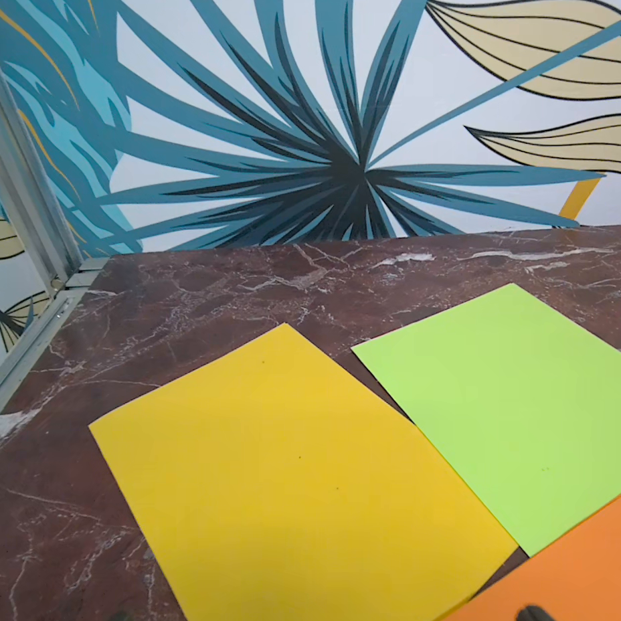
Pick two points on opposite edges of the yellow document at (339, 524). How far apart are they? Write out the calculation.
Real span ~ 14.5 cm
Opposite edges: (181, 605), (451, 467)
Span in the image = sqrt((451 - 181)**2 + (605 - 467)**2) = 303 px
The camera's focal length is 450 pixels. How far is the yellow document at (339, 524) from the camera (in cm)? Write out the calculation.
Depth = focal length * real span / span in the image = 450 * 14.5 / 303 = 21.5 cm
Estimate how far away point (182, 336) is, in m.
0.341
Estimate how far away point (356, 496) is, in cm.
23.1
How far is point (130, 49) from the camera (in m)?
0.365
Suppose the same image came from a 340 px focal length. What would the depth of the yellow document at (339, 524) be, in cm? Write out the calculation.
Depth = focal length * real span / span in the image = 340 * 14.5 / 303 = 16.3 cm
